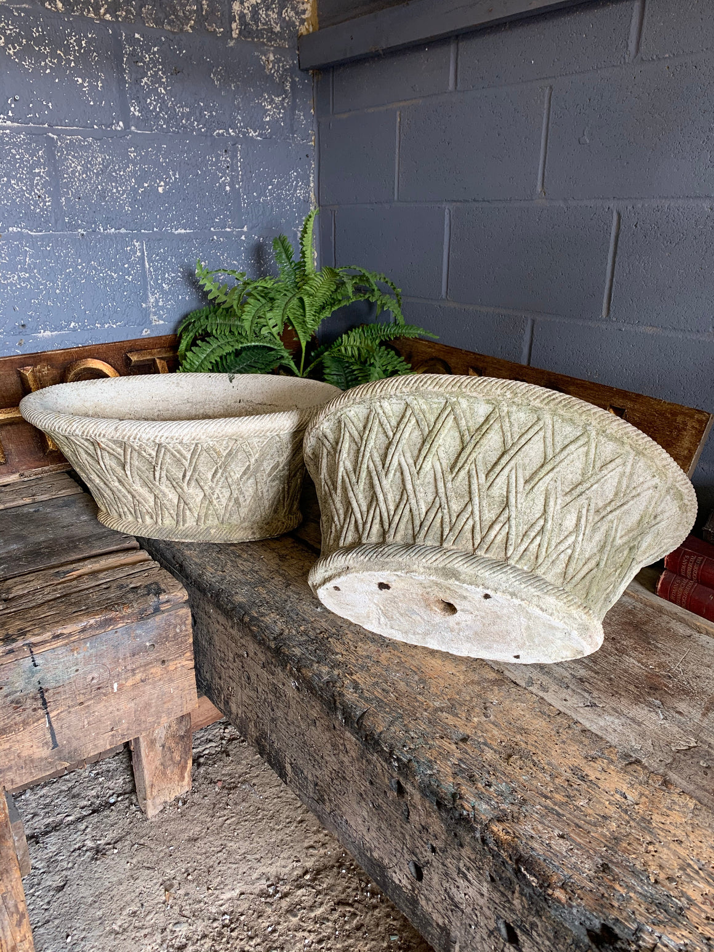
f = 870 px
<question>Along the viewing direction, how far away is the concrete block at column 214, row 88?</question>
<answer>79.5 inches</answer>
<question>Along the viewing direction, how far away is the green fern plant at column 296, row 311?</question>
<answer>78.0 inches</answer>
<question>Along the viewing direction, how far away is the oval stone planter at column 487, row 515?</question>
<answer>43.7 inches</answer>
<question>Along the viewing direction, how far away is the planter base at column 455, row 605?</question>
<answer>45.6 inches</answer>
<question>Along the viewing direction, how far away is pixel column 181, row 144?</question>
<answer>78.6 inches</answer>
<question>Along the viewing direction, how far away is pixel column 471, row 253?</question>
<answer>73.5 inches</answer>
